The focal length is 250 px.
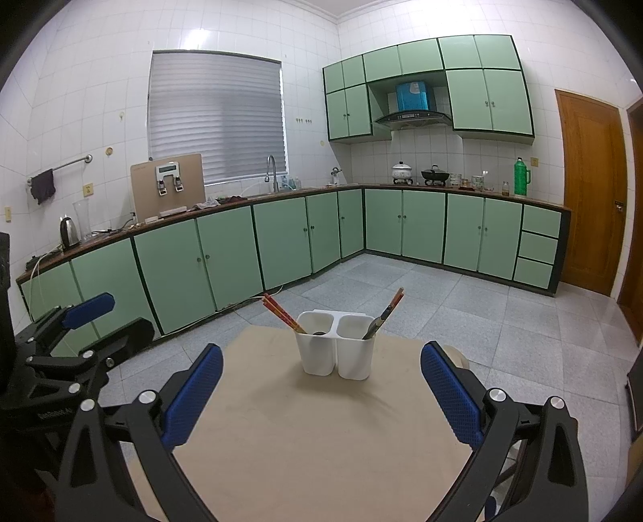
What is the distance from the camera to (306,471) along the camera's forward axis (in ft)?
0.936

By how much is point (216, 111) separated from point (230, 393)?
7.461ft

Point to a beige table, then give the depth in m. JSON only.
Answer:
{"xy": [314, 426], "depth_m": 0.369}

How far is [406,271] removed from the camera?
2265 mm

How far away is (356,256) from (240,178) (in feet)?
4.920

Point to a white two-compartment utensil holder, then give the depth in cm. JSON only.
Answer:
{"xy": [334, 345], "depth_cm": 44.5}

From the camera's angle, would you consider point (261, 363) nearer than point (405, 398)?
No

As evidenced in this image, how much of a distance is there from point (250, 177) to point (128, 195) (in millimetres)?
1170

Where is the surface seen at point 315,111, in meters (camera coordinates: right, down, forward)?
(-0.072, -1.947, 2.508)

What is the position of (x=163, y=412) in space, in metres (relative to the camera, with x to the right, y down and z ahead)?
(-0.058, 0.051, 0.066)

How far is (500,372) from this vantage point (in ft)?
3.098

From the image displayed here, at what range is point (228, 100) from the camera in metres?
1.764

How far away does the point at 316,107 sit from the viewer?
249.2cm

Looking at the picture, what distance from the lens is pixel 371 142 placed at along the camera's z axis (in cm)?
281.8

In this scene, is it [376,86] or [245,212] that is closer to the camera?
[245,212]

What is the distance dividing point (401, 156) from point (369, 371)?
9.288 ft

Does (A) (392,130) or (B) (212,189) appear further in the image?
(A) (392,130)

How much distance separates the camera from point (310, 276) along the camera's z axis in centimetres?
231.1

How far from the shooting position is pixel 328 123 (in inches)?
104.58
